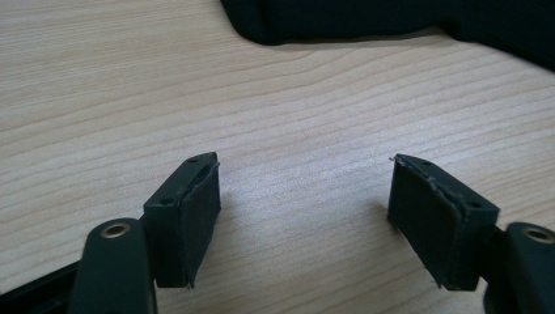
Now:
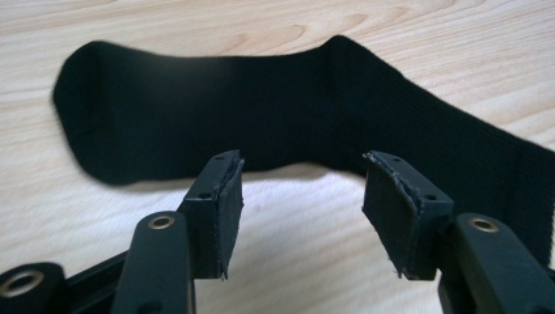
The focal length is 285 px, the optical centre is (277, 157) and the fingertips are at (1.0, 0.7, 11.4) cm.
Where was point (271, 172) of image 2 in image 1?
[401, 40]
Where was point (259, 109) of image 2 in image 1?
out of view
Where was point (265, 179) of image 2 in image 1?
[396, 45]
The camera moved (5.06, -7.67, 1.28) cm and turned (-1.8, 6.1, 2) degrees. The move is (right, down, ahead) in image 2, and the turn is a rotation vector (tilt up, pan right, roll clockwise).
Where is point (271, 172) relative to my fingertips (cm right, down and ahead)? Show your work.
Same point in image 1: (401, 40)
Lens distortion: small
Corrected for the turn = (401, 40) rotated by (1.8, -6.1, -2) degrees = (364, 31)
Parallax in y = 31 − 172 = -141 px
Pixels from centre = 31 − 157 = -126 px
Depth = (focal length × move down − pixels from centre × move ahead) ÷ parallax = (285 × (-7.67) − (-126) × 1.28) ÷ (-141) = (-2185.95 − (-161.28)) ÷ (-141) = -2024.67 ÷ (-141) = 14.4 cm
Right of the camera = (x − centre x) × depth ÷ focal length = (271 − 277) × 14.4 ÷ 285 = -0.3 cm
Down from the camera = (y − centre y) × depth ÷ focal length = (172 − 157) × 14.4 ÷ 285 = 0.8 cm
From the fingertips = (right, down, depth) − fingertips = (-0.3, 0.8, 14.4) − (1.0, 0.7, 11.4) = (-1.3, 0.1, 3.0) cm
Between the fingers? no
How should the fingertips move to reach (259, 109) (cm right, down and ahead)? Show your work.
Same point in image 1: out of view, so can't triangulate
Depth ≈ 15.6 cm
Right of the camera = (x − centre x) × depth ÷ focal length = (259 − 277) × 15.6 ÷ 285 = -1.0 cm
Down from the camera = (y − centre y) × depth ÷ focal length = (109 − 157) × 15.6 ÷ 285 = -2.6 cm
From the fingertips = (right, down, depth) − fingertips = (-1.0, -2.6, 15.6) − (1.0, 0.7, 11.4) = (-2.0, -3.3, 4.2) cm
Between the fingers? no
